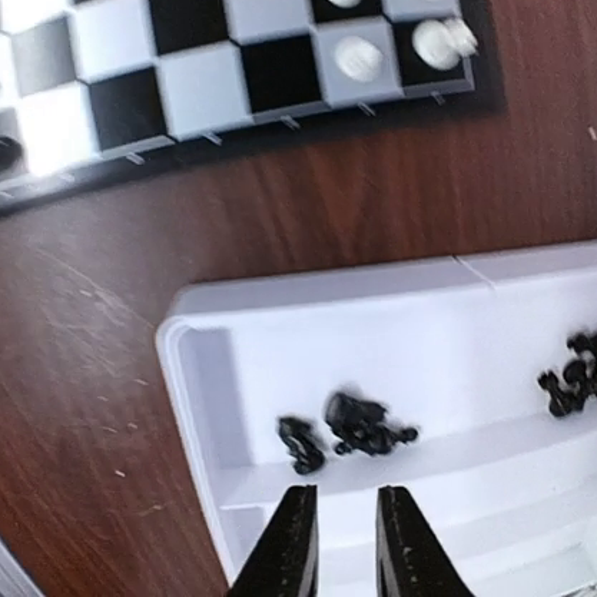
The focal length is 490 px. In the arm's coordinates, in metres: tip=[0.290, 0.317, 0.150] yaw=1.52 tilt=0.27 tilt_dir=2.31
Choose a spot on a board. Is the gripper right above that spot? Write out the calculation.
Board: pixel (149, 42)
Where the gripper would land: (288, 304)
Error right in the picture ≈ -0.053 m
Error up in the picture ≈ 0.118 m
Picture right, in the arm's axes = (cos(yaw), sin(yaw)) = (cos(1.52), sin(1.52)) = (0.051, 0.999)
Picture up, in the arm's axes = (-sin(yaw), cos(yaw)) = (-0.999, 0.051)
Move = error right × picture right + error up × picture up = -0.053 × (0.051, 0.999) + 0.118 × (-0.999, 0.051) = (-0.121, -0.047) m
New position = tip + move = (0.290, 0.317) + (-0.121, -0.047) = (0.169, 0.270) m
Length of the move = √((-0.121)² + (-0.047)²) = 0.130 m
Lined up (within 0.02 m)? 0.130 ≥ 0.02, so no
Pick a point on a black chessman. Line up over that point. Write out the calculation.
Black chessman: pixel (295, 431)
Where the gripper would land: (288, 304)
Error right in the picture ≈ -0.001 m
Error up in the picture ≈ -0.065 m
Picture right, in the arm's axes = (cos(yaw), sin(yaw)) = (cos(1.52), sin(1.52)) = (0.051, 0.999)
Picture up, in the arm's axes = (-sin(yaw), cos(yaw)) = (-0.999, 0.051)
Move = error right × picture right + error up × picture up = -0.001 × (0.051, 0.999) + (-0.065) × (-0.999, 0.051) = (0.065, -0.004) m
New position = tip + move = (0.290, 0.317) + (0.065, -0.004) = (0.355, 0.313) m
Length of the move = √(0.065² + (-0.004)²) = 0.065 m
Lined up before moving (within 0.02 m)? 0.065 ≥ 0.02, so no
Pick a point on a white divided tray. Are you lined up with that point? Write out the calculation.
White divided tray: pixel (524, 493)
Where the gripper would land: (288, 304)
Error right in the picture ≈ 0.147 m
Error up in the picture ≈ -0.152 m
Picture right, in the arm's axes = (cos(yaw), sin(yaw)) = (cos(1.52), sin(1.52)) = (0.051, 0.999)
Picture up, in the arm's axes = (-sin(yaw), cos(yaw)) = (-0.999, 0.051)
Move = error right × picture right + error up × picture up = 0.147 × (0.051, 0.999) + (-0.152) × (-0.999, 0.051) = (0.159, 0.139) m
New position = tip + move = (0.290, 0.317) + (0.159, 0.139) = (0.449, 0.456) m
Length of the move = √(0.159² + 0.139²) = 0.211 m
Lined up (within 0.02 m)? 0.211 ≥ 0.02, so no
